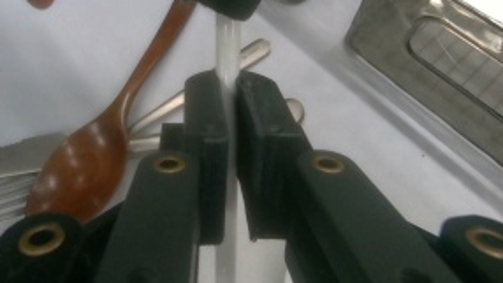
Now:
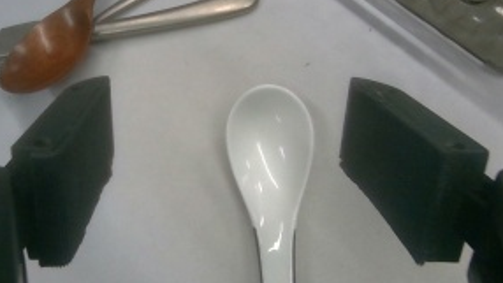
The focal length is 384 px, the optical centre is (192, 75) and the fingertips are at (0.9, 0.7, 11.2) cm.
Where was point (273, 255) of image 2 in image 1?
out of view
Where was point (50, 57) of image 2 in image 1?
[80, 180]
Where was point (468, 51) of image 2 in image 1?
out of view
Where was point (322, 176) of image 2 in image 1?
out of view
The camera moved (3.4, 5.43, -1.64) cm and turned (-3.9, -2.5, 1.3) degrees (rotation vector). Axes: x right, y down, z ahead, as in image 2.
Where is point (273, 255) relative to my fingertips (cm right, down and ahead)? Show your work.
In image 1: out of view, so can't triangulate
Depth ≈ 17.6 cm
Right of the camera = (x - centre x) * depth / focal length = (273 - 192) * 17.6 / 384 = 3.7 cm
Down from the camera = (y - centre y) * depth / focal length = (255 - 75) * 17.6 / 384 = 8.3 cm
From the fingertips = (right, down, depth) - fingertips = (3.7, 8.3, 17.6) - (0.9, 0.7, 11.2) = (2.8, 7.6, 6.4) cm
Would closing now pinch that exact spot? no
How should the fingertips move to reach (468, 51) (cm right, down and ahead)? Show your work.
In image 1: out of view, so can't triangulate
Depth ≈ 20.9 cm
Right of the camera ≈ 15.2 cm
Down from the camera ≈ -1.3 cm
From the fingertips = (right, down, depth) - fingertips = (15.2, -1.3, 20.9) - (0.9, 0.7, 11.2) = (14.3, -2.0, 9.7) cm
Would closing now pinch that exact spot? no
